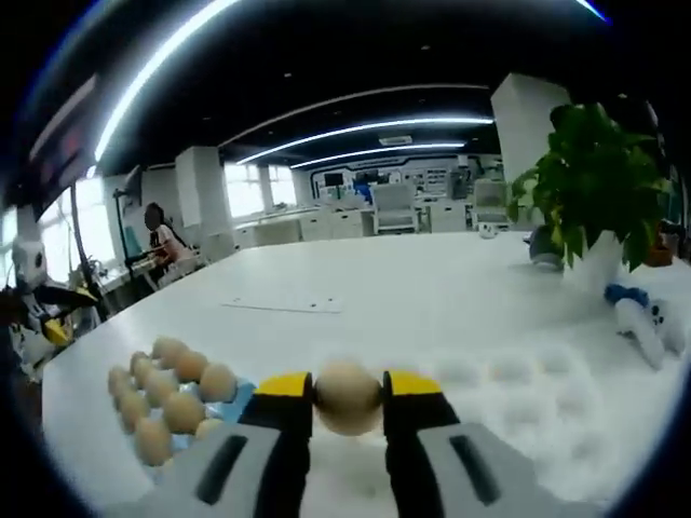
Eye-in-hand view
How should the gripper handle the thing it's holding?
Grip it gently and set it down slowly, since its shell could crack.
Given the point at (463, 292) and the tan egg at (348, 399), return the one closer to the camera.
tan egg at (348, 399)
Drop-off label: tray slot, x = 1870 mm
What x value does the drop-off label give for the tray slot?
The label gives an x value of 1870 mm.
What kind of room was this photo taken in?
A bright, modern office or lab
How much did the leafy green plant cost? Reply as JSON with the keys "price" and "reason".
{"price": null, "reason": "The photo doesn't show what the plant cost."}
